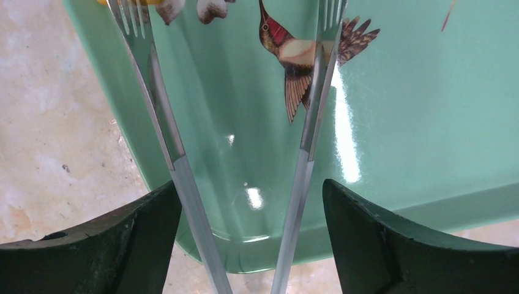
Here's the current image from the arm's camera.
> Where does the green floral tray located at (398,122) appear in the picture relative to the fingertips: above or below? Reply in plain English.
The green floral tray located at (398,122) appears above the fingertips in the picture.
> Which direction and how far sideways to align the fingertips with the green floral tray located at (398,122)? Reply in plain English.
It's 8.1 cm right.
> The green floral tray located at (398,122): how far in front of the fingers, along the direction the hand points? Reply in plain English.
Roughly 2.5 cm.
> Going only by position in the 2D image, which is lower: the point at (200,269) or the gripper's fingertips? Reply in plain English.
In the 2D image, the point at (200,269) appears lower than the gripper's fingertips.
